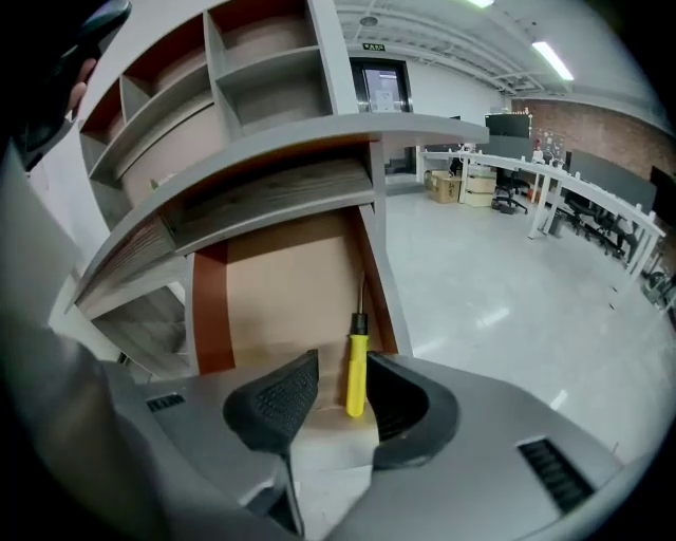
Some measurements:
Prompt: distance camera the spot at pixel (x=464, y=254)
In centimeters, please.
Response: 109.2 centimeters

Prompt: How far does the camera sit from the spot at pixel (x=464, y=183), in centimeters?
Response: 189.4 centimeters

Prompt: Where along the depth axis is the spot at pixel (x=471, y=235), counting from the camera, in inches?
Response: 51.3 inches

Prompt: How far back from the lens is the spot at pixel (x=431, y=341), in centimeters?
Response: 63.8 centimeters

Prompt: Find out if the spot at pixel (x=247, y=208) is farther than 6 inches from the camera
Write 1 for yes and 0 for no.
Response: 0

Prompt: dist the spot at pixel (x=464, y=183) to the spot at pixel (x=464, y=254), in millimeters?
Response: 1714 millimeters

